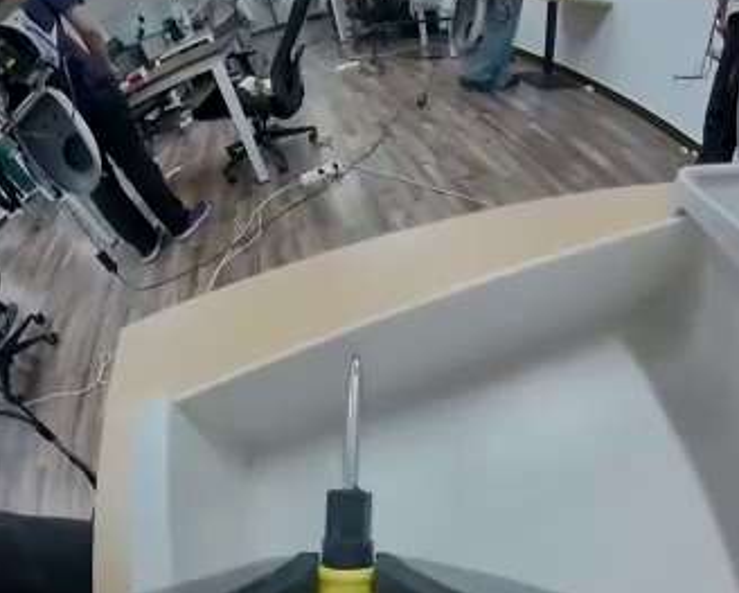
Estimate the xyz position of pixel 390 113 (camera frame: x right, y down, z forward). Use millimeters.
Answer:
(157, -1280, 2368)

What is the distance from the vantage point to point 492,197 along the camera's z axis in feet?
5.114

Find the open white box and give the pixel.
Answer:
[593,305]

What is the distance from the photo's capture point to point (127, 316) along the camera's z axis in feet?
4.786

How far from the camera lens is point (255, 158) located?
74.48 inches

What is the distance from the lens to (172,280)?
5.115 feet

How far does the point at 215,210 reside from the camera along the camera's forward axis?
6.274 ft

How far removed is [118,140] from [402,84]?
2.257 meters

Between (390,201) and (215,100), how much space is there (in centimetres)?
123.0

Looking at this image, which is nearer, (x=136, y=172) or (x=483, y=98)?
(x=136, y=172)

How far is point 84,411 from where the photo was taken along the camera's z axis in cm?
112.0

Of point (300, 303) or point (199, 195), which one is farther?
point (199, 195)

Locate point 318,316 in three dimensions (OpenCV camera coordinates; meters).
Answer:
(-0.031, 0.012, 0.206)

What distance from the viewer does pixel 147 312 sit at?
4.752 feet

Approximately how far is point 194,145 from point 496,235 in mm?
3309

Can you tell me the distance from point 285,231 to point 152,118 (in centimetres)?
333.0

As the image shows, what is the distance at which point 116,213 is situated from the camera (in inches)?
58.14

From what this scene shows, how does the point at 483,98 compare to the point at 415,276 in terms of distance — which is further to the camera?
the point at 483,98
